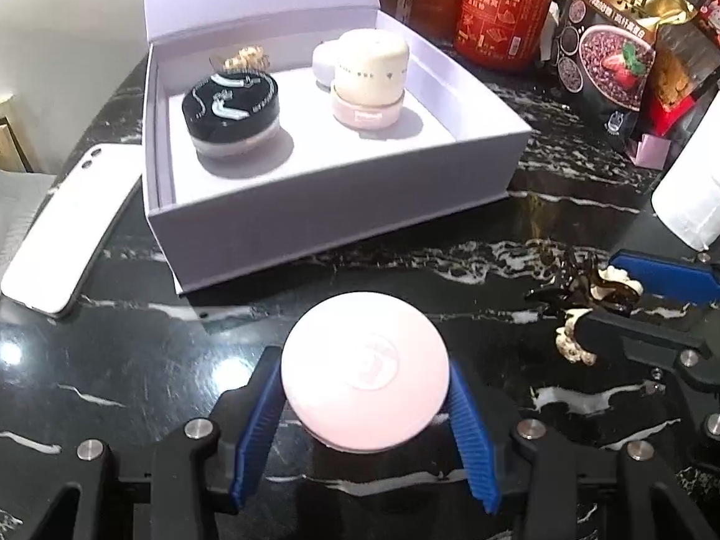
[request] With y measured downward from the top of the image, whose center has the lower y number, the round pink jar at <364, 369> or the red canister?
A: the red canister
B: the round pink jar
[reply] A
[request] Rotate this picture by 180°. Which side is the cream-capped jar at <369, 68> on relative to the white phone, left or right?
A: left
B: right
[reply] A
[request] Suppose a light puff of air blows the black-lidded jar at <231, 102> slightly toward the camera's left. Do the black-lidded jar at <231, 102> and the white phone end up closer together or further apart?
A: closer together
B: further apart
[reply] A
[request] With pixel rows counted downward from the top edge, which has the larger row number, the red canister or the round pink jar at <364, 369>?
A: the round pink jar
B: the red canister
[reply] A
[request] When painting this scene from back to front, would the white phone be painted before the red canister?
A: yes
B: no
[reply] B
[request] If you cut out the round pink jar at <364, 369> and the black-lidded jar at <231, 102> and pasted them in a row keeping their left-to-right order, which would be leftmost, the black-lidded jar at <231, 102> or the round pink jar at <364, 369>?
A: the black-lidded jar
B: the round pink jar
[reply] A
